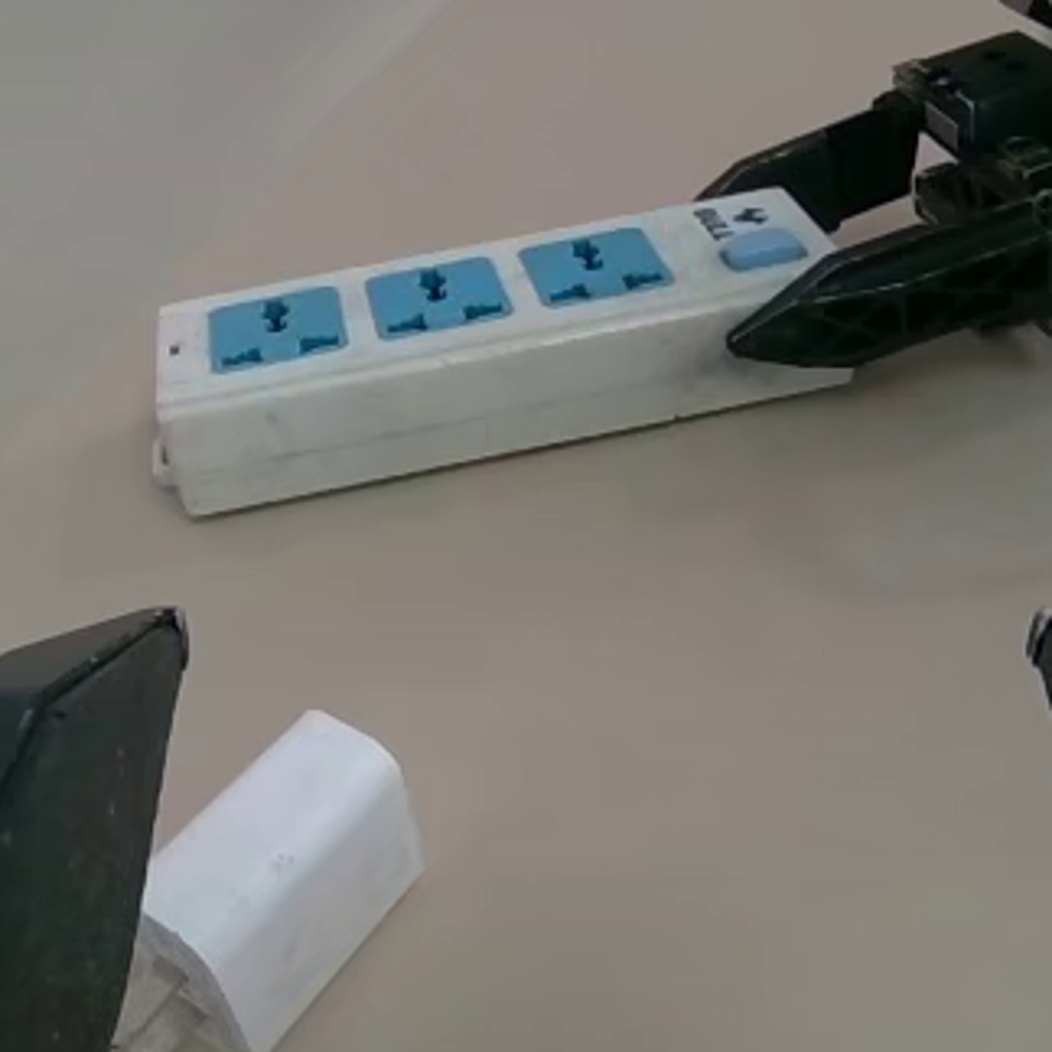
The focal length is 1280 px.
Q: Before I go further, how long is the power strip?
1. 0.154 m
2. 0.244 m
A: 1.
